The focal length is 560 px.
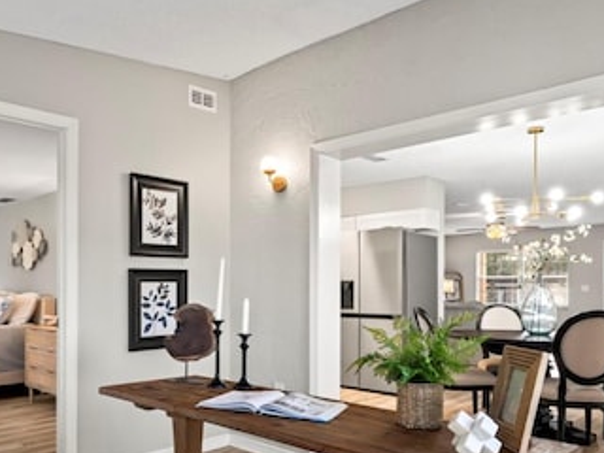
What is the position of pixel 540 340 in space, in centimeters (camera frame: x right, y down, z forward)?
(179, 88, 439)

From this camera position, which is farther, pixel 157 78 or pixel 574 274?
pixel 574 274

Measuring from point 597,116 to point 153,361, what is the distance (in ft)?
12.3

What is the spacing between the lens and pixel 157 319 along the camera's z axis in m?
3.52

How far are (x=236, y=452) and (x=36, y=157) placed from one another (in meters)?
3.30

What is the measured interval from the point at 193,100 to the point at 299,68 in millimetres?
753

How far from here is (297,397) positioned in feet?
6.88

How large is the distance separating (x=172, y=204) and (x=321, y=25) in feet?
4.60

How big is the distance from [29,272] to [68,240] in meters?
4.70

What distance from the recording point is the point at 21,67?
3097 millimetres

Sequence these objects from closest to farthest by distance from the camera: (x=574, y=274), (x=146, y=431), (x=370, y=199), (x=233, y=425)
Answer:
(x=233, y=425) → (x=146, y=431) → (x=370, y=199) → (x=574, y=274)

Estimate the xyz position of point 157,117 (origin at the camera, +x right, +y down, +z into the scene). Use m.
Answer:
(-0.94, -0.69, 3.68)

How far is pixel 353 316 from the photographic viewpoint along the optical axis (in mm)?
6288

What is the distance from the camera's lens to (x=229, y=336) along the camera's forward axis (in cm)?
393

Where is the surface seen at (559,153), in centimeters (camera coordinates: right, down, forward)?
(242, -65, 576)

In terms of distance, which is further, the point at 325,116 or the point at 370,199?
the point at 370,199

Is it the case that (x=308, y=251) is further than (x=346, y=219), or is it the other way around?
(x=346, y=219)

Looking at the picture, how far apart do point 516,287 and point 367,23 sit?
933 cm

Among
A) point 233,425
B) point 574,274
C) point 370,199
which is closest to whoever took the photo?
point 233,425

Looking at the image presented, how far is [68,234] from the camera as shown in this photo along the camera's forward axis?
3.16 meters

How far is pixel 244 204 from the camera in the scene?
3957 millimetres

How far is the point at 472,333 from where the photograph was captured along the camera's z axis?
5.09 metres

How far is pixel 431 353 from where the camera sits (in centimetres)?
168
